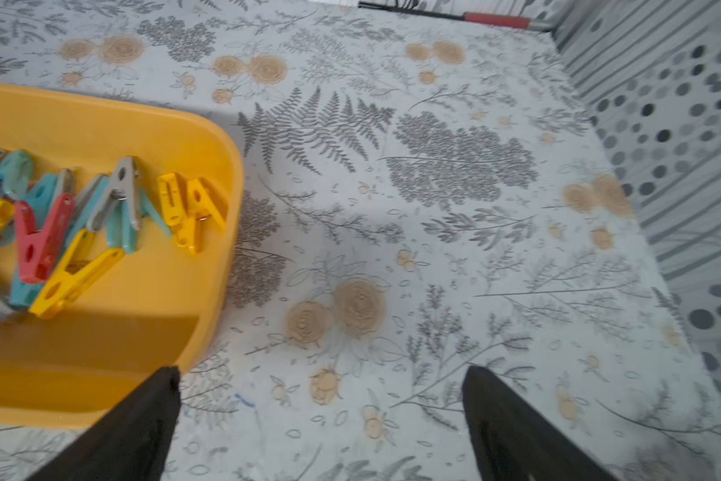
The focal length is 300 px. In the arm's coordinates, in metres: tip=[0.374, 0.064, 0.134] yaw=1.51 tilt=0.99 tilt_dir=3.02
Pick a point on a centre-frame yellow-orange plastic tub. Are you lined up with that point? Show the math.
Centre-frame yellow-orange plastic tub: pixel (40, 373)
Where the gripper would land if lowered vertically: (304, 391)
Error right in the image ≈ -0.161 m
Error up in the image ≈ 0.005 m
Image right, in the arm's axes = (cos(yaw), sin(yaw)) = (cos(1.51), sin(1.51)) = (0.061, 0.998)
Image up, in the arm's axes = (-sin(yaw), cos(yaw)) = (-0.998, 0.061)
Move = error right * image right + error up * image up = -0.161 * (0.061, 0.998) + 0.005 * (-0.998, 0.061) = (-0.015, -0.160) m
Goal = tip + move = (0.374, 0.064) + (-0.015, -0.160) = (0.359, -0.096) m
Length of the move = sqrt((-0.015)^2 + (-0.160)^2) = 0.161 m
Lined up (within 0.02 m)? 0.161 >= 0.02, so no
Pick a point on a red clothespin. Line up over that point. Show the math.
Red clothespin: pixel (40, 243)
Where the gripper would land if lowered vertically: (304, 391)
Error right in the image ≈ -0.179 m
Error up in the image ≈ 0.075 m
Image right, in the arm's axes = (cos(yaw), sin(yaw)) = (cos(1.51), sin(1.51)) = (0.061, 0.998)
Image up, in the arm's axes = (-sin(yaw), cos(yaw)) = (-0.998, 0.061)
Move = error right * image right + error up * image up = -0.179 * (0.061, 0.998) + 0.075 * (-0.998, 0.061) = (-0.086, -0.174) m
Goal = tip + move = (0.374, 0.064) + (-0.086, -0.174) = (0.288, -0.110) m
Length of the move = sqrt((-0.086)^2 + (-0.174)^2) = 0.194 m
Lined up before the move (within 0.02 m)? 0.194 >= 0.02, so no
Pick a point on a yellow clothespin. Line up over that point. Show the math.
Yellow clothespin: pixel (67, 283)
Where the gripper would land if lowered vertically: (304, 391)
Error right in the image ≈ -0.158 m
Error up in the image ≈ 0.055 m
Image right, in the arm's axes = (cos(yaw), sin(yaw)) = (cos(1.51), sin(1.51)) = (0.061, 0.998)
Image up, in the arm's axes = (-sin(yaw), cos(yaw)) = (-0.998, 0.061)
Move = error right * image right + error up * image up = -0.158 * (0.061, 0.998) + 0.055 * (-0.998, 0.061) = (-0.065, -0.154) m
Goal = tip + move = (0.374, 0.064) + (-0.065, -0.154) = (0.309, -0.090) m
Length of the move = sqrt((-0.065)^2 + (-0.154)^2) = 0.167 m
Lined up before the move (within 0.02 m)? 0.167 >= 0.02, so no
